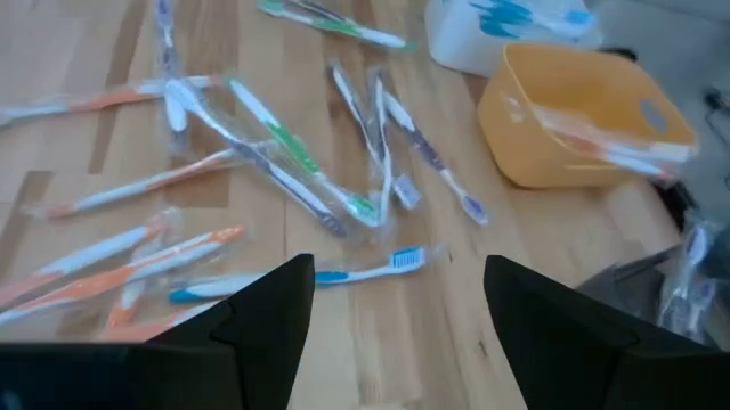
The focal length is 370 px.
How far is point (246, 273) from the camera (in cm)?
26.1
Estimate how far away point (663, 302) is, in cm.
30.8
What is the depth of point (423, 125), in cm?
39.2
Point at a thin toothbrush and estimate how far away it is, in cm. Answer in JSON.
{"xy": [472, 206], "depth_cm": 33.9}
